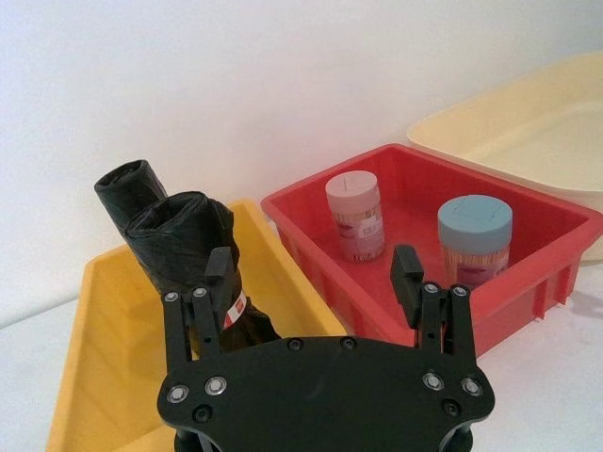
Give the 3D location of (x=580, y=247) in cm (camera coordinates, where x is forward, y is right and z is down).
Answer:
(24.2, 18.3, 1.8)

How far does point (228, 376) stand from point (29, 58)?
0.378 metres

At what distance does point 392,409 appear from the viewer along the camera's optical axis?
10.0 centimetres

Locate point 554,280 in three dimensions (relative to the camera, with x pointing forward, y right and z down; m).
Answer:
(0.265, 0.182, 0.043)

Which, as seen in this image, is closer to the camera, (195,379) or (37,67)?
(195,379)

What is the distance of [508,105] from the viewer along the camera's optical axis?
53.2cm

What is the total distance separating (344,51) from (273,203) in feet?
0.691

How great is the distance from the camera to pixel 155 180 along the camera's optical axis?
0.288 metres

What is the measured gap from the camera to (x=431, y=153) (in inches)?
16.02

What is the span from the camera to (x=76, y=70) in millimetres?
354

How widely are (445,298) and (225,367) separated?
90 mm

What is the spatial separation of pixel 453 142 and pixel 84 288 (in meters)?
0.484

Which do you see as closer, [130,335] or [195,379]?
[195,379]

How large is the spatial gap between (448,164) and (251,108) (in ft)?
0.759

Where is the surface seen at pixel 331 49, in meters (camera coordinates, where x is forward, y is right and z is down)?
(0.443, 0.034, -0.205)

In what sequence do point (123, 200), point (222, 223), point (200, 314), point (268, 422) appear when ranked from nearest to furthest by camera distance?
point (268, 422)
point (200, 314)
point (222, 223)
point (123, 200)

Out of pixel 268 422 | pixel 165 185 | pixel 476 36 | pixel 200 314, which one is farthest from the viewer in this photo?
pixel 476 36

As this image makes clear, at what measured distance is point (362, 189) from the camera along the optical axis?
34.8 centimetres

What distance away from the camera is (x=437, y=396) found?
0.103 metres

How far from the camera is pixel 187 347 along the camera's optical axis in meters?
0.135

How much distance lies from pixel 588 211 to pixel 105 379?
377 mm

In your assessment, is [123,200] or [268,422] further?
[123,200]

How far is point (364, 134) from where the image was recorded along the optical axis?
1.695 ft
